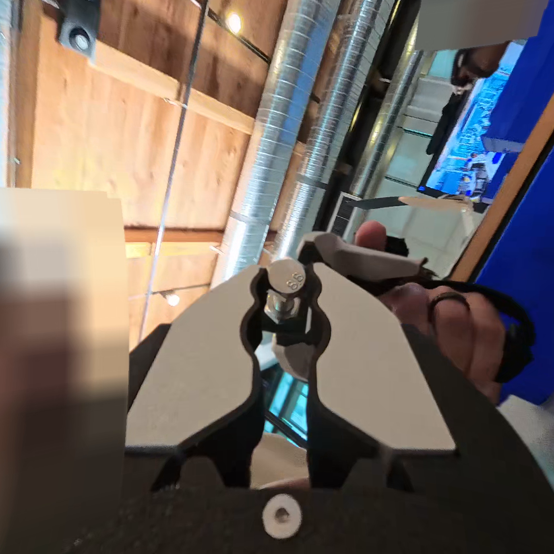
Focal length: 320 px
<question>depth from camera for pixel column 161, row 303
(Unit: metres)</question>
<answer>about 3.512 m</answer>
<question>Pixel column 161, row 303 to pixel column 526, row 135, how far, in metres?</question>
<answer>about 3.372 m</answer>
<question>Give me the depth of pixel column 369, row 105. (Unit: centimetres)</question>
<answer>about 469.7 cm</answer>
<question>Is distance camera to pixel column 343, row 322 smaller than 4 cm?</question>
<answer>no</answer>
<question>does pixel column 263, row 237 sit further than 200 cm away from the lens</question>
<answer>yes</answer>
